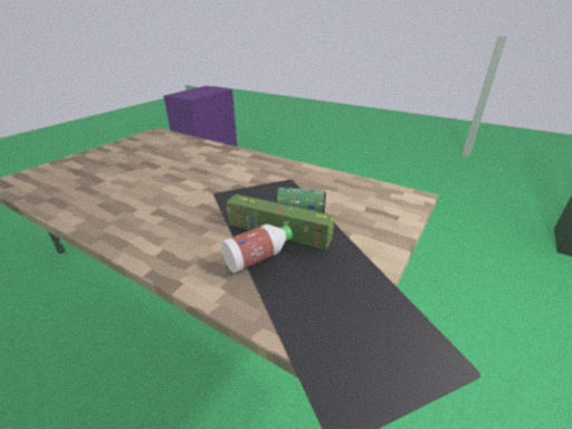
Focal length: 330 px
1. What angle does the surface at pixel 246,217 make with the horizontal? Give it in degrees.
90
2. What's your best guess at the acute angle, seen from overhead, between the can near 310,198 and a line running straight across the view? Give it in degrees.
9
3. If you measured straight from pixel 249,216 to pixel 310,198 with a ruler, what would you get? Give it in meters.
0.15
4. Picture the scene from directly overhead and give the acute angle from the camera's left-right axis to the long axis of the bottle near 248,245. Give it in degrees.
35
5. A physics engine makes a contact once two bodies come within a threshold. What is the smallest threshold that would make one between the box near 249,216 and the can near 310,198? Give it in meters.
0.03
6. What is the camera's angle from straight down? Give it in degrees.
58
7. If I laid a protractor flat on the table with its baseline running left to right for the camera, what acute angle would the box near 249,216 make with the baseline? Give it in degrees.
24
